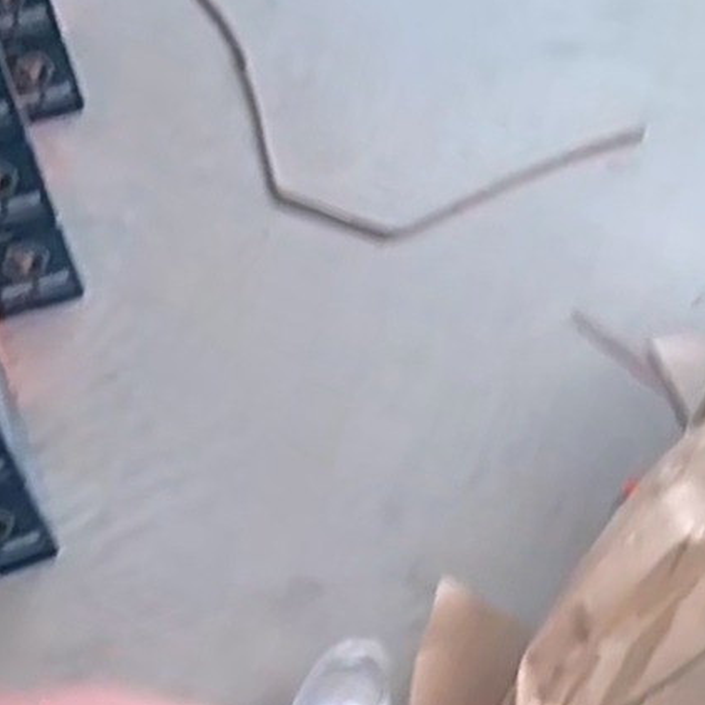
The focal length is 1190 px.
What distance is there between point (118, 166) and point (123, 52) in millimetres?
203

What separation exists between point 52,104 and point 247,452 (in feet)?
1.787

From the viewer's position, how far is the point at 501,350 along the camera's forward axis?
1092mm

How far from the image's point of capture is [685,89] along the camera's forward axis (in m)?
1.309

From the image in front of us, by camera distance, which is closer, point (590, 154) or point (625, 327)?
point (625, 327)

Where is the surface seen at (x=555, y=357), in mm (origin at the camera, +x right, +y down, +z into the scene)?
(184, 4, 1076)

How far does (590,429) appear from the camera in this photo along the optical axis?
100.8cm

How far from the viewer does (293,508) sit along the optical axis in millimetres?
977

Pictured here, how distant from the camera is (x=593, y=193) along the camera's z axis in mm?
1222

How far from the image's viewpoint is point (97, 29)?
1.482 metres

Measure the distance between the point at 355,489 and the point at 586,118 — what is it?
53.9cm

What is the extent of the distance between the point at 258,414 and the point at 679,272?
0.428 metres

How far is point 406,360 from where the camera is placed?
1.088 m

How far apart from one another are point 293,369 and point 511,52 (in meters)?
0.534

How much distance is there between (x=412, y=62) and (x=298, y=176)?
0.230 metres

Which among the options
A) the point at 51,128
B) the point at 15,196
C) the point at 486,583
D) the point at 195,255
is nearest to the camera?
the point at 486,583

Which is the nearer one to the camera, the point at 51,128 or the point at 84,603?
the point at 84,603

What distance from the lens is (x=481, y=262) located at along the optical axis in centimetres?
117.6

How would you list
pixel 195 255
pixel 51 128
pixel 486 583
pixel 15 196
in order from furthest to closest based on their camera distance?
pixel 51 128 → pixel 195 255 → pixel 15 196 → pixel 486 583

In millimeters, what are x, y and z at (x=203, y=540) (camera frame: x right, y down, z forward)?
(-119, 152, 972)

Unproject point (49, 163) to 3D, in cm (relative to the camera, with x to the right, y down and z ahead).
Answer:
(-31.4, -19.6, 131.2)

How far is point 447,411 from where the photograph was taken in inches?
41.06

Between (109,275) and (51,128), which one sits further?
(51,128)
